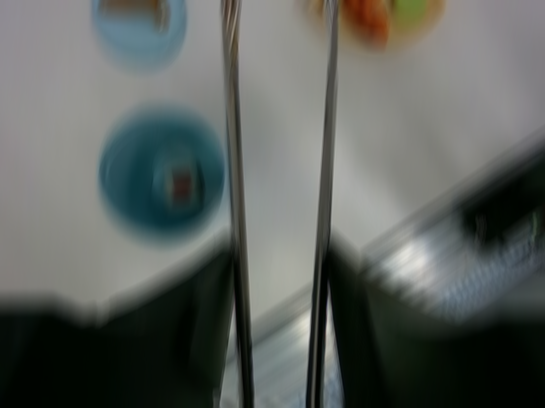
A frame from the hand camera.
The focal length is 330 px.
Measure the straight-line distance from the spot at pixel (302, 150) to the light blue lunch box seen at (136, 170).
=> 20.0 cm
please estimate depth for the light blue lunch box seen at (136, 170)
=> 34.8 cm
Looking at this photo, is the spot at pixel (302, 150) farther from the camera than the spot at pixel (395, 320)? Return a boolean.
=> true
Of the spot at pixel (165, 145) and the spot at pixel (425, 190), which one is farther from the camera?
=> the spot at pixel (425, 190)
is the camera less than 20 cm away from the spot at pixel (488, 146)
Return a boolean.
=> false
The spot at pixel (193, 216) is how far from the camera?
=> 41.4 cm
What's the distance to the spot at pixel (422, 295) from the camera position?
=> 43.9 cm
